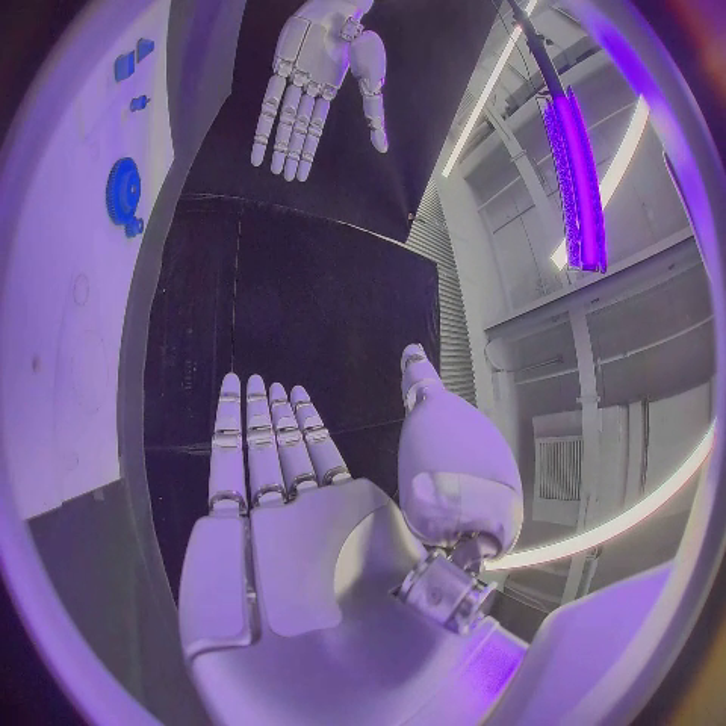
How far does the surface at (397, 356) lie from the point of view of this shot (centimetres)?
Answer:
98.8 centimetres.
